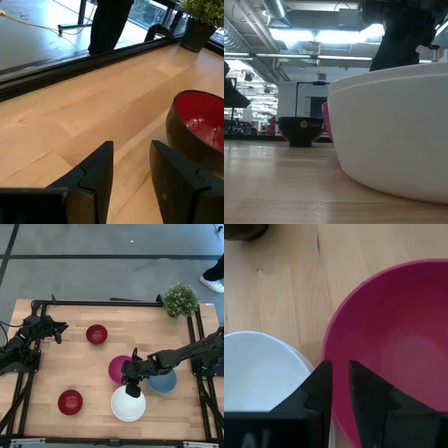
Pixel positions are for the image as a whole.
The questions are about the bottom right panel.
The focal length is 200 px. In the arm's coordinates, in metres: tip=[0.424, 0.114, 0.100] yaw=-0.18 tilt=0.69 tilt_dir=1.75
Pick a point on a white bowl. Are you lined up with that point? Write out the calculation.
White bowl: pixel (237, 373)
Spot straight below the gripper: (363, 380)
Offset right in the image ≈ -0.127 m
Offset up in the image ≈ 0.006 m
Image right, in the arm's axes = (cos(yaw), sin(yaw)) = (cos(-0.18), sin(-0.18)) = (0.984, -0.179)
Image up, in the arm's axes = (-sin(yaw), cos(yaw)) = (0.179, 0.984)
Move = offset right · image right + offset up · image up = -0.127 · (0.984, -0.179) + 0.006 · (0.179, 0.984) = (-0.124, 0.029) m
Target = tip + move = (0.424, 0.114) + (-0.124, 0.029) = (0.300, 0.143) m
Length of the move = √((-0.124)² + 0.029²) = 0.127 m
Lined up (within 0.02 m)? 0.127 ≥ 0.02, so no
